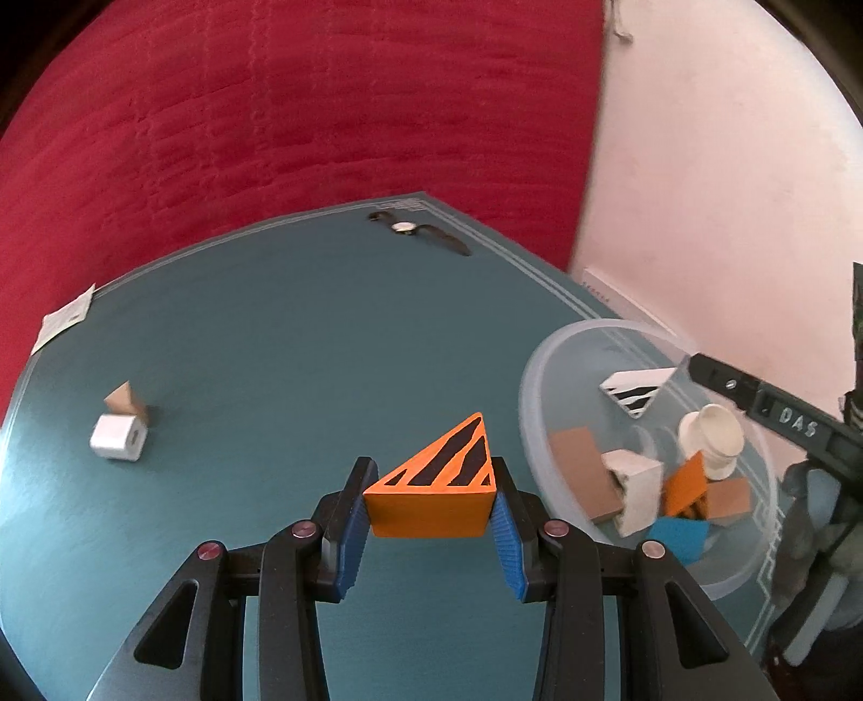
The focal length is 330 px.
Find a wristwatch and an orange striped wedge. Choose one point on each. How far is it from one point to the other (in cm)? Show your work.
Wristwatch: pixel (416, 231), depth ~ 41.5 cm
Orange striped wedge: pixel (440, 488), depth ~ 9.7 cm
Offset in the image plane ~ 23.2 cm
Depth offset = 41.5 - 9.7 = 31.8 cm
Distance = sqrt(offset in the image plane**2 + depth offset**2) = sqrt(23.2**2 + 31.8**2) = 39.4 cm
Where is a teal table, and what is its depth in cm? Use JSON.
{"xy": [270, 351], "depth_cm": 24.8}
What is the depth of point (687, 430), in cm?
20.2
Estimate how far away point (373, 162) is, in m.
0.492
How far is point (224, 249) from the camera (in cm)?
38.8
